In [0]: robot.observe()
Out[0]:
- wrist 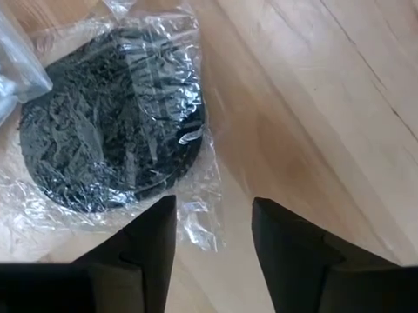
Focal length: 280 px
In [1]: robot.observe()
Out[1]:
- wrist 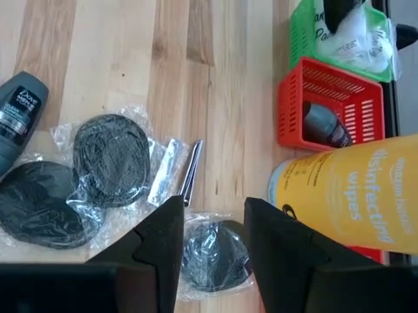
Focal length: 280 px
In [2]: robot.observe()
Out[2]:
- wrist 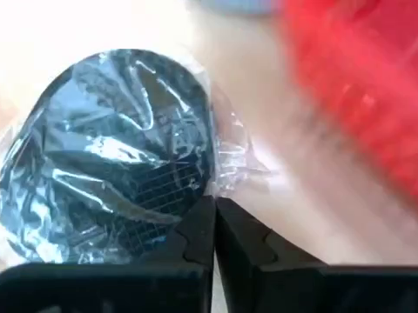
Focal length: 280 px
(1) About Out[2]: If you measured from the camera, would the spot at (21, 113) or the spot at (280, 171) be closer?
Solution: spot at (280, 171)
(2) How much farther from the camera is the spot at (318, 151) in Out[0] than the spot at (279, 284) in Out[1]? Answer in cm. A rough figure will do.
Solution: 4
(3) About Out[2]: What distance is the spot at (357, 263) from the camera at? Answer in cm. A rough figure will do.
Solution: 10
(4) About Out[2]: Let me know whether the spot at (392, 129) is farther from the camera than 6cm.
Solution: Yes.
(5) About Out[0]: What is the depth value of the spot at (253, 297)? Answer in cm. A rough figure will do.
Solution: 13
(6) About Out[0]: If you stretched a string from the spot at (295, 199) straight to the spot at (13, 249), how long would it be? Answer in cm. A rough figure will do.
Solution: 15
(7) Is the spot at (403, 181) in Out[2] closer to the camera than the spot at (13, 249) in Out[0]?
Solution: Yes.
